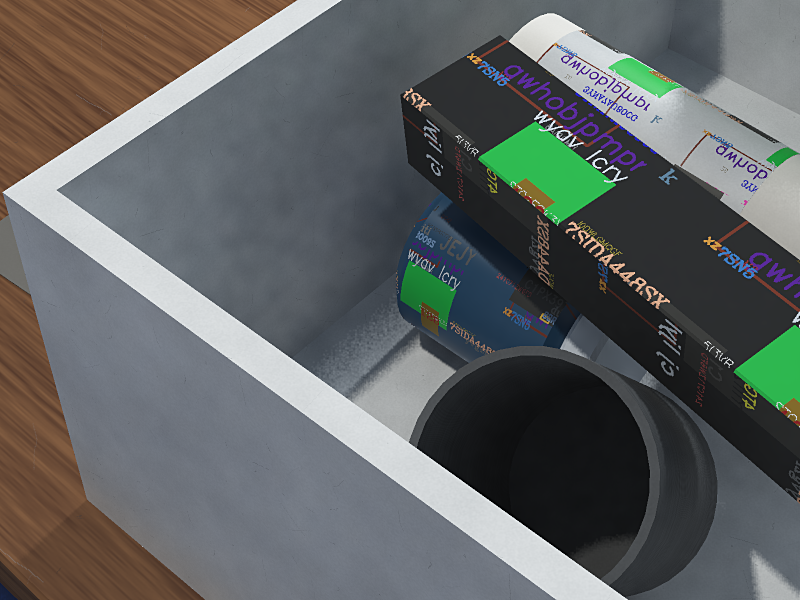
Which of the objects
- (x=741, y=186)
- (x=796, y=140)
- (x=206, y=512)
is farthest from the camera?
(x=796, y=140)

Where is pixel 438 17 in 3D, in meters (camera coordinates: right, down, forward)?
(0.015, -0.112, 0.580)

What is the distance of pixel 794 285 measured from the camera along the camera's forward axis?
46.1 cm

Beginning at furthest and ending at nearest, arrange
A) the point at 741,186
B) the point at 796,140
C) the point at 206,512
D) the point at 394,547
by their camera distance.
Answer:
the point at 796,140 → the point at 741,186 → the point at 206,512 → the point at 394,547

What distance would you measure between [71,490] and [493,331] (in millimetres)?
181

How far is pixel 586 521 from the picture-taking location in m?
0.546

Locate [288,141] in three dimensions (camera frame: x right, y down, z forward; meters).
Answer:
(-0.041, -0.059, 0.544)

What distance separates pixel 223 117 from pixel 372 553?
0.168 meters

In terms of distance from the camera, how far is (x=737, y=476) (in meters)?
0.589

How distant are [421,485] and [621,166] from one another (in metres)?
0.164

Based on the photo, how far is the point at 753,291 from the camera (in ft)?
1.513

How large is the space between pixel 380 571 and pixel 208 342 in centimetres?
8.3

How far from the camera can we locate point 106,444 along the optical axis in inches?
20.83

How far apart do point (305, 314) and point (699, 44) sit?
27.4cm

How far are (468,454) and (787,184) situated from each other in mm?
152

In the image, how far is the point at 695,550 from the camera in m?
0.526

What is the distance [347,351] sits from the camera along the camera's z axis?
632 mm

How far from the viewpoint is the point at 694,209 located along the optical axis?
485mm

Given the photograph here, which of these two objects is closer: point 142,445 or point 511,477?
point 142,445

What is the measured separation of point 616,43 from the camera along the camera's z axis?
720 mm

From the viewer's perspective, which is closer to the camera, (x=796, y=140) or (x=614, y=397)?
(x=614, y=397)

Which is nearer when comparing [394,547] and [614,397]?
[394,547]

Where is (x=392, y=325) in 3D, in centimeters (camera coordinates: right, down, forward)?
(-0.3, 1.1, 64.2)
